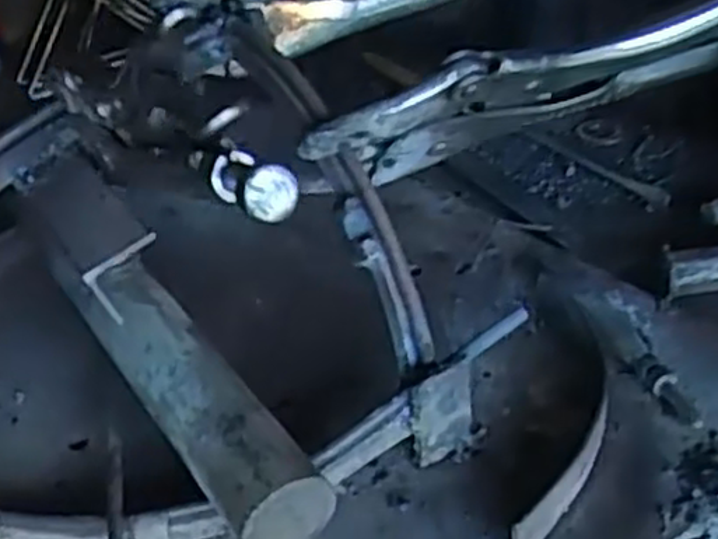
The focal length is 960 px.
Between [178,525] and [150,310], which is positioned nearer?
[178,525]

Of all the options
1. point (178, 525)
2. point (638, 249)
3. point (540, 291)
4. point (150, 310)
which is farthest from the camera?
point (638, 249)

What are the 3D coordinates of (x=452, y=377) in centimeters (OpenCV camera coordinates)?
(3.2, 3.7, 32.7)

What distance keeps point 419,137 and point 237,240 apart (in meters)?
0.164

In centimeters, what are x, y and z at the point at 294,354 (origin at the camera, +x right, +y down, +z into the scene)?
(-2.7, 3.6, 40.1)

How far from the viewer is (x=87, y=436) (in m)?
0.375

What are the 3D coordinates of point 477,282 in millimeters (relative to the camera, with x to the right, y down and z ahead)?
(53, 6, 428)

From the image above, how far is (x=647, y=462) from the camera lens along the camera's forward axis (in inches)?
13.18

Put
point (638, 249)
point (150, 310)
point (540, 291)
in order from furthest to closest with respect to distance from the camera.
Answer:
1. point (638, 249)
2. point (540, 291)
3. point (150, 310)

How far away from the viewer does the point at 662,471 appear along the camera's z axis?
330 mm

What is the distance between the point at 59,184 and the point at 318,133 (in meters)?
0.099

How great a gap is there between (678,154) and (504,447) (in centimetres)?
25.8

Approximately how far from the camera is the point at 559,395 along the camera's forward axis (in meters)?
0.366

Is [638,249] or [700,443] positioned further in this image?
[638,249]

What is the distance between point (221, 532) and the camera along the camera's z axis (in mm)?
325

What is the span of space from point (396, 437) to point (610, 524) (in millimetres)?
77

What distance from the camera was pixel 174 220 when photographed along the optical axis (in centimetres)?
50.1

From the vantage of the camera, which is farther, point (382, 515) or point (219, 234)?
point (219, 234)

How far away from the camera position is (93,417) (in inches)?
15.11

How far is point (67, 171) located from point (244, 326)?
11.1cm

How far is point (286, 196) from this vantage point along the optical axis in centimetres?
20.9

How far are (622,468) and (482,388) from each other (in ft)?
0.210

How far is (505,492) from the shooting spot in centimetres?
32.8
